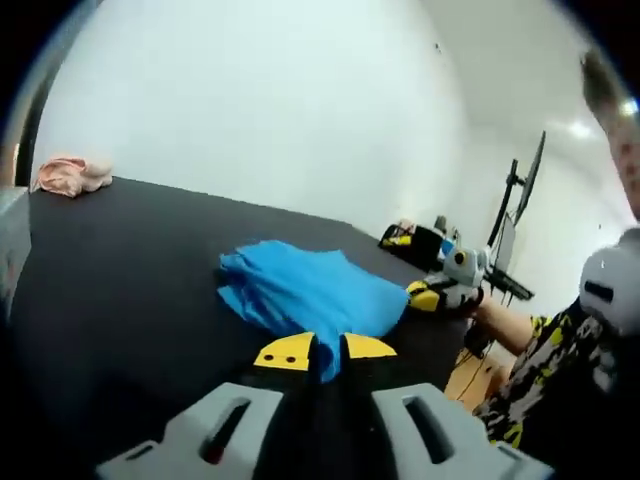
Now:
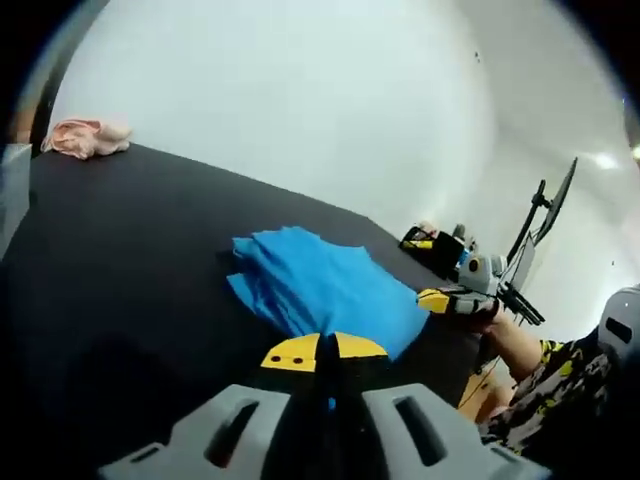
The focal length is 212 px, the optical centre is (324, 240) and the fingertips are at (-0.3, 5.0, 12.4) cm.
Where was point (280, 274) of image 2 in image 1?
[265, 282]
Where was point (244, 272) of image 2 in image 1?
[232, 284]
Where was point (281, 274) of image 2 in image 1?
[266, 282]
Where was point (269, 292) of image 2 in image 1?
[257, 298]
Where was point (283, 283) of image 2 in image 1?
[270, 290]
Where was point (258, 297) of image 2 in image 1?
[246, 303]
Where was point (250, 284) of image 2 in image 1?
[238, 293]
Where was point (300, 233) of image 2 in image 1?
[277, 245]
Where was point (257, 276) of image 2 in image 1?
[243, 285]
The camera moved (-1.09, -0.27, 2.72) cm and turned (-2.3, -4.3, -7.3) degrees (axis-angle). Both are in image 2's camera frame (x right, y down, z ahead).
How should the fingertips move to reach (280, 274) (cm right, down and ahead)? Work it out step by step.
Match in image 1: (265, 282)
Lens distortion: small
With the camera's turn undone = (265, 282) rotated by (2.3, 4.3, 7.3) degrees = (278, 266)
Shift in y = 266 - 274 = -8 px, too small to triangulate
Depth ≈ 16.1 cm
Right of the camera = (x - centre x) * depth / focal length = (280 - 324) * 16.1 / 212 = -3.3 cm
Down from the camera = (y - centre y) * depth / focal length = (274 - 240) * 16.1 / 212 = 2.6 cm
From the fingertips = (right, down, depth) - fingertips = (-3.3, 2.6, 16.1) - (-0.3, 5.0, 12.4) = (-3.0, -2.4, 3.7) cm
If I closed now, would that point be between the fingertips? no
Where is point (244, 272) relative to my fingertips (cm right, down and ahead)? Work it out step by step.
Match in image 1: (232, 284)
Lens distortion: small
With the camera's turn undone = (232, 284) rotated by (2.3, 4.3, 7.3) degrees = (247, 263)
Shift in y = 263 - 272 = -9 px, too small to triangulate
Depth ≈ 17.8 cm
Right of the camera ≈ -7.1 cm
Down from the camera ≈ 2.9 cm
From the fingertips = (right, down, depth) - fingertips = (-7.1, 2.9, 17.8) - (-0.3, 5.0, 12.4) = (-6.8, -2.1, 5.4) cm
If I closed now, would that point be between the fingertips? no
